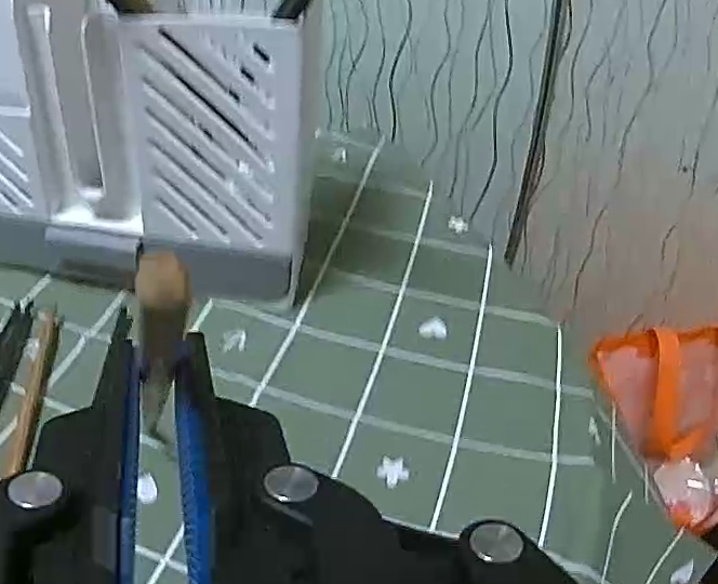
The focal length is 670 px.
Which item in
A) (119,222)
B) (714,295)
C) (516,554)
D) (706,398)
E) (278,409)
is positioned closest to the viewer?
(516,554)

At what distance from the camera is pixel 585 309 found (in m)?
0.775

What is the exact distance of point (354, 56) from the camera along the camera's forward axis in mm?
676

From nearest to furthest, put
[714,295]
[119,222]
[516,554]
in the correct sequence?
[516,554] → [119,222] → [714,295]

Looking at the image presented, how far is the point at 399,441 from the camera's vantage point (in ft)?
0.996

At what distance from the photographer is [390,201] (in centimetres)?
45.2

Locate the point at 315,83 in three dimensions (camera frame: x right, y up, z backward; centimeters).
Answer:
(-1.8, 9.7, -30.4)

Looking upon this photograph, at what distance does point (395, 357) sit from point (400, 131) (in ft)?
1.395

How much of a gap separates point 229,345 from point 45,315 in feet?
0.335

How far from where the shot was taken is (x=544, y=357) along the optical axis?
1.161ft

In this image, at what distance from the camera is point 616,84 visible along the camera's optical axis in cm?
60.6

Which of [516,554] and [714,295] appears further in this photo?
[714,295]

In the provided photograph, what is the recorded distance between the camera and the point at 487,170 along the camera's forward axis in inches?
28.10

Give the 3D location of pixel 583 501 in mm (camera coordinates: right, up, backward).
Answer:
(106, -94, -279)

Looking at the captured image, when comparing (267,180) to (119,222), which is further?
(119,222)

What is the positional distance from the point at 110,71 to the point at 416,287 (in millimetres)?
209

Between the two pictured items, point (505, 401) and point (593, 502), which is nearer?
point (593, 502)

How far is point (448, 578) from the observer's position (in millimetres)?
79

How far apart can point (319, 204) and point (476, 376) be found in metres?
0.168

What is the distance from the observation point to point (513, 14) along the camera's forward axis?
1.978 feet

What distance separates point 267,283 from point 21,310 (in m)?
0.136

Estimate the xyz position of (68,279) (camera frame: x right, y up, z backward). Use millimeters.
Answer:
(-164, 5, -354)
